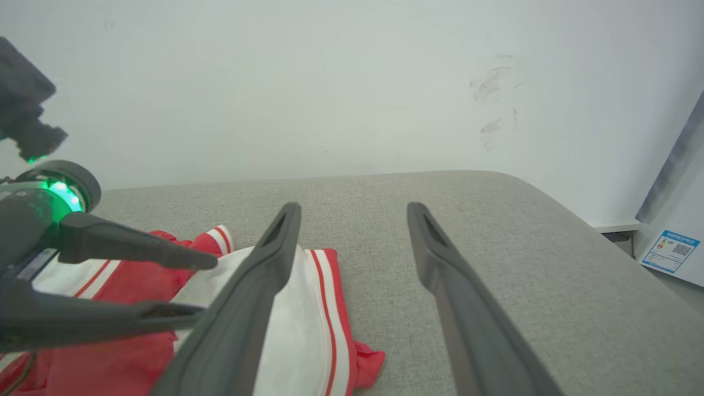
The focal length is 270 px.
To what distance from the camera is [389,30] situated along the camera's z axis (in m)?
0.503

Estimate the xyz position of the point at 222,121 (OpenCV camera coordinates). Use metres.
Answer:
(-0.276, -0.157, 0.570)

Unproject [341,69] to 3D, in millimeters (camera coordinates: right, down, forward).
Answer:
(-20, -251, 532)

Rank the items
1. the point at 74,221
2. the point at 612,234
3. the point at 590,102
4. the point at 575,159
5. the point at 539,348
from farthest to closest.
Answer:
the point at 612,234
the point at 575,159
the point at 590,102
the point at 539,348
the point at 74,221

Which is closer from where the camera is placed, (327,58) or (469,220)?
(469,220)

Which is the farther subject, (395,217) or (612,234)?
(612,234)

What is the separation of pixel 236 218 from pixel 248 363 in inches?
11.56

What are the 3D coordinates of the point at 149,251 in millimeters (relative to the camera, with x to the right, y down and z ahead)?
(-132, 37, 172)

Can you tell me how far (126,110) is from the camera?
0.551 metres

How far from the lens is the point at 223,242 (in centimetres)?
26.6

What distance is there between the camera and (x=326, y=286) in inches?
8.38

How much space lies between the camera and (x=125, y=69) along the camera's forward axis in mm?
512

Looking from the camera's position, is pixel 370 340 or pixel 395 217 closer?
pixel 370 340

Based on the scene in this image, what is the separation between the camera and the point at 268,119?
0.572 meters

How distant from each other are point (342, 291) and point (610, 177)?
83.4cm

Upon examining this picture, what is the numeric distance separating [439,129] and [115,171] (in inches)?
30.05

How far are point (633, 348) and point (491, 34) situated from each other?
54.2 centimetres

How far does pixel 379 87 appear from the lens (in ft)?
1.808

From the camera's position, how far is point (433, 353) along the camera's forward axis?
0.188 m

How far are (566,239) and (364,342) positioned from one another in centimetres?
26.3

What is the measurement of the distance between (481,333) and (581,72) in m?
0.735

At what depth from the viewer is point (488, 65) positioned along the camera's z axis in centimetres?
53.8

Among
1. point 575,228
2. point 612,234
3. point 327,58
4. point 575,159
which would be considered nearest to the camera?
point 575,228
